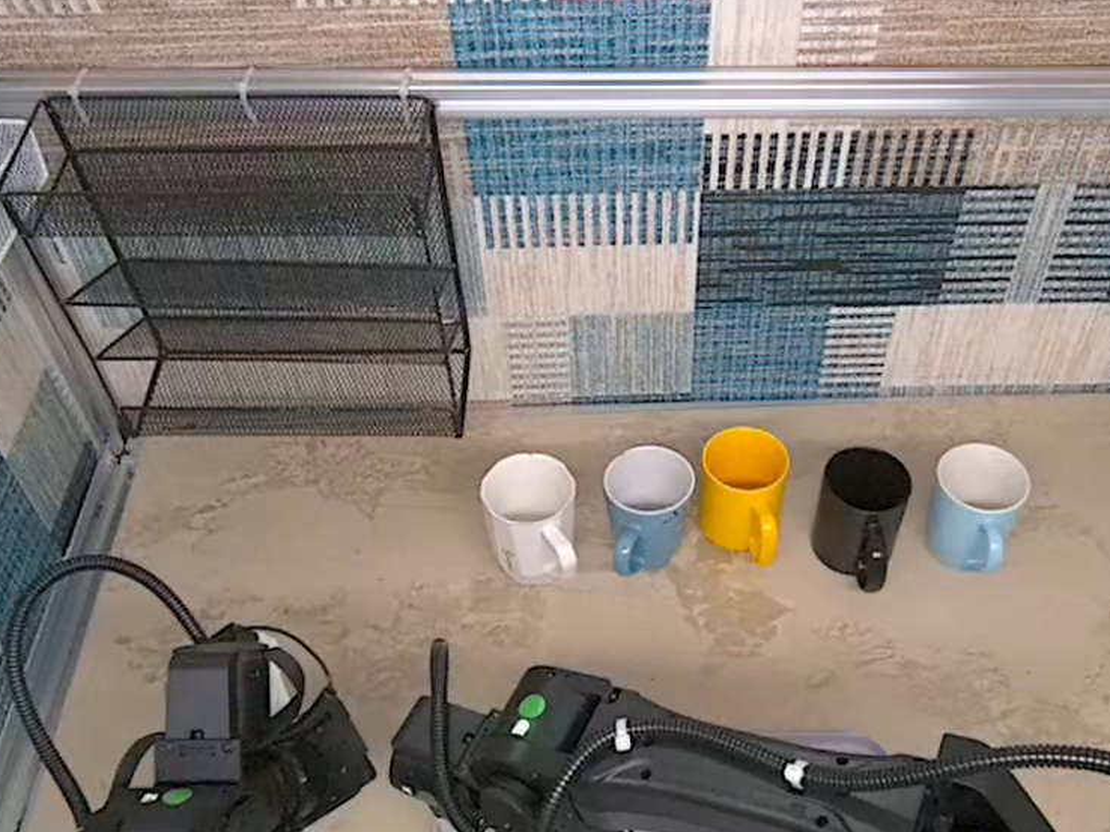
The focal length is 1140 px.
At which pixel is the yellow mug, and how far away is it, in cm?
(743, 474), 104.7 cm
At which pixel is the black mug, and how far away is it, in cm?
(861, 501), 102.4 cm
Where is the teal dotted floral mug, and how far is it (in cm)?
(649, 486), 107.0 cm
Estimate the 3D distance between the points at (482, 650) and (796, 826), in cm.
55.2
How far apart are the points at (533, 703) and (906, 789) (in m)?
0.21
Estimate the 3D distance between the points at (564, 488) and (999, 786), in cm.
55.6
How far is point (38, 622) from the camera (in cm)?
113.1
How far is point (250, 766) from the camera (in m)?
0.71
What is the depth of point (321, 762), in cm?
77.5
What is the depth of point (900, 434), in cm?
121.1
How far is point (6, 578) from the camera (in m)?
1.07
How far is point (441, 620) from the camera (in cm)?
106.7
